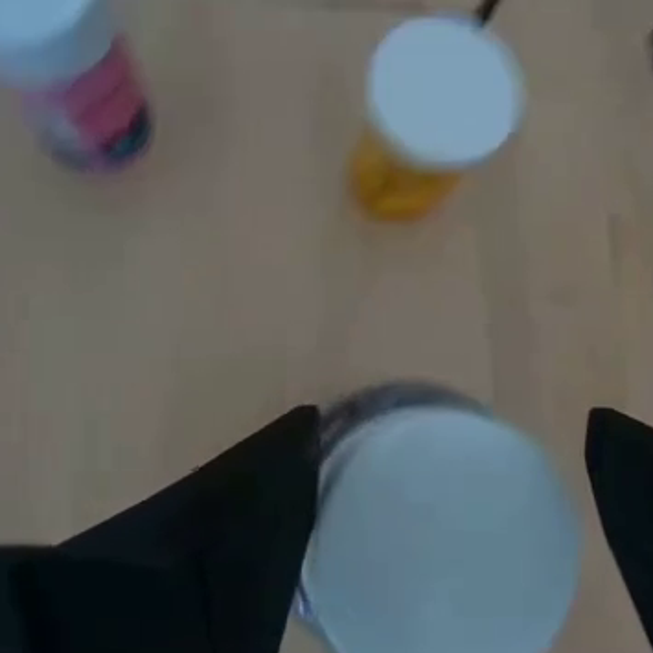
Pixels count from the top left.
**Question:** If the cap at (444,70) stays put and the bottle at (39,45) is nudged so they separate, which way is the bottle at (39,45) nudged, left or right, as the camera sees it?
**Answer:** Left.

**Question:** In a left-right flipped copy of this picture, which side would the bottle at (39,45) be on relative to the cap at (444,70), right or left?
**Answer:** Right.

